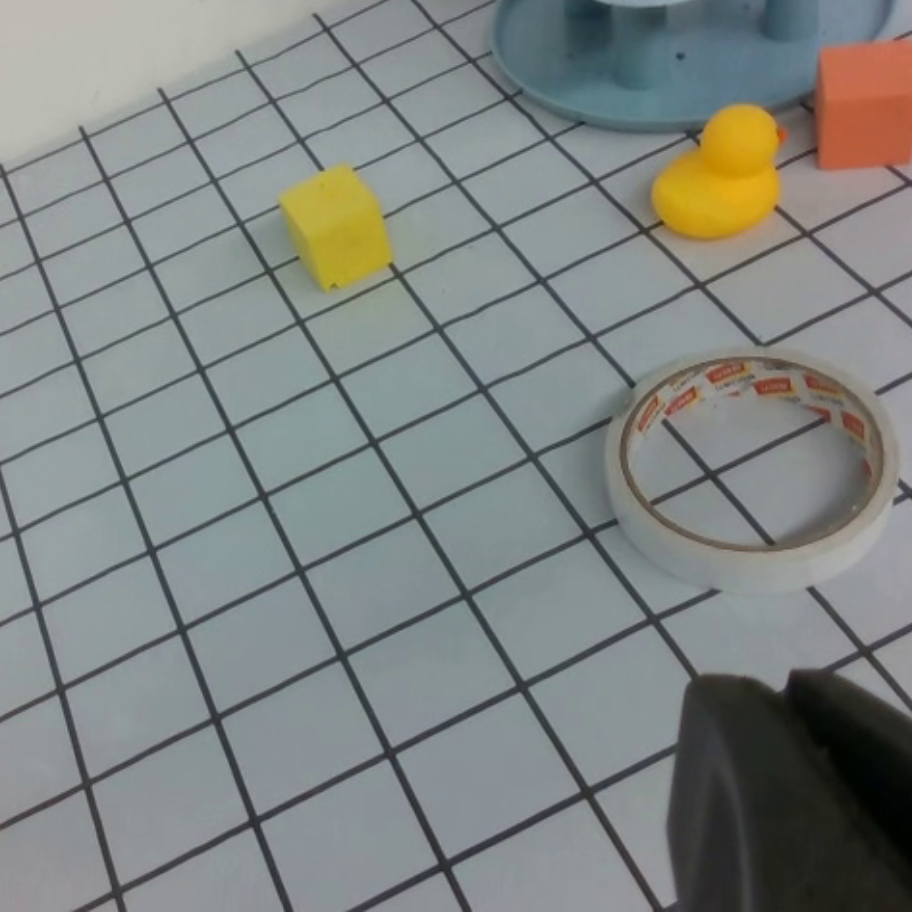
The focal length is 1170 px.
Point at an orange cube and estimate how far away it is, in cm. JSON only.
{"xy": [868, 103], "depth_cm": 46.4}
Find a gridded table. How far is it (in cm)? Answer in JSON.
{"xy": [85, 567], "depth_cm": 45.1}
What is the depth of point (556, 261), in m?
0.493
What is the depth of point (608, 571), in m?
0.397
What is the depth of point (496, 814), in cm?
35.5
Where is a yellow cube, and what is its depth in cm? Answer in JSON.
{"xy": [334, 224], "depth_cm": 48.7}
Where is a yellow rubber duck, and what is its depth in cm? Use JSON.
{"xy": [716, 172], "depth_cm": 46.5}
